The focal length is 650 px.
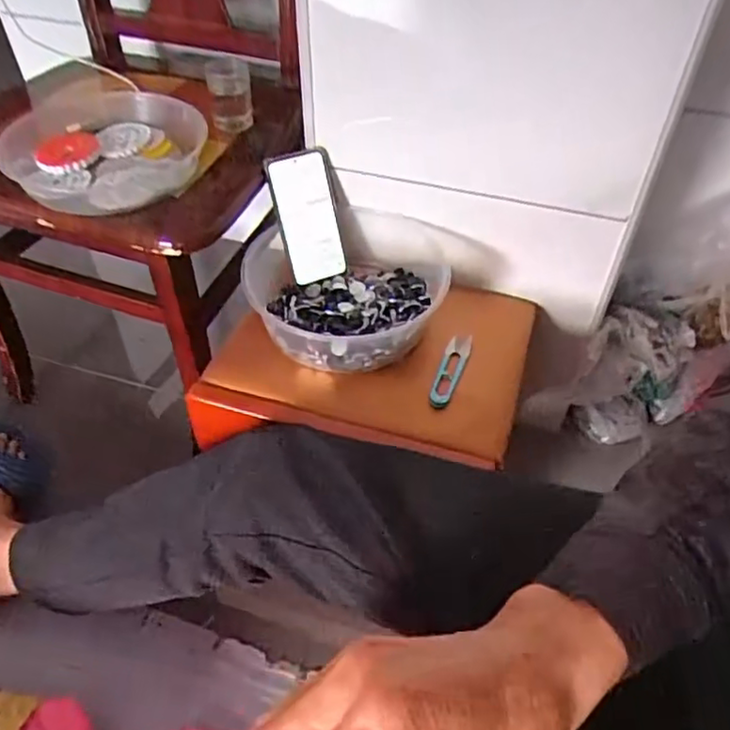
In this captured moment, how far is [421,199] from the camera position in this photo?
774 millimetres

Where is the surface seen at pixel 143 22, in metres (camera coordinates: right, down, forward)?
(-0.296, -0.458, 0.864)

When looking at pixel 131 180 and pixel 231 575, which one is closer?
pixel 231 575

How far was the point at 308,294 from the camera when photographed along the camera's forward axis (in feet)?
2.537

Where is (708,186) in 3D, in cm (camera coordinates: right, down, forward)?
(49.2, -25.5, 92.6)

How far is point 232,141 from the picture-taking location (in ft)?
2.578

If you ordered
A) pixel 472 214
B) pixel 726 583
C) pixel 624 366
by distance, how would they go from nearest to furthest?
pixel 726 583
pixel 472 214
pixel 624 366

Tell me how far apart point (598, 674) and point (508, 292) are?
0.621m

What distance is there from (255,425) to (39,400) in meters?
0.502

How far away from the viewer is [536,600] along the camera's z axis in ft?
0.994

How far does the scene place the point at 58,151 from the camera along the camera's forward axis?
73.0 centimetres

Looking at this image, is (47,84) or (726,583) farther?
(47,84)

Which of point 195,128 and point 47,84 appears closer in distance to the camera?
point 195,128

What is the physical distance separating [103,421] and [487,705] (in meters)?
0.940

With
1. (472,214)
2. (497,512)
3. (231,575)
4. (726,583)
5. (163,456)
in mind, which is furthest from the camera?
(163,456)

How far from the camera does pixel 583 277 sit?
803 millimetres

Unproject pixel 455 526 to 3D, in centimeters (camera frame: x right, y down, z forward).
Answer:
(7.3, 12.9, 51.8)

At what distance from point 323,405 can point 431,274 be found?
0.214 metres

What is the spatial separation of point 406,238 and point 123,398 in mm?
549

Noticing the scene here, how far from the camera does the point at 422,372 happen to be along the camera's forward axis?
78.0 cm

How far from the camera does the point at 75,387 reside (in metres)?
1.028

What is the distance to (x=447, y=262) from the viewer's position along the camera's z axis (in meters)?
0.835

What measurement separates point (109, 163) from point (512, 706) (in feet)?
2.252
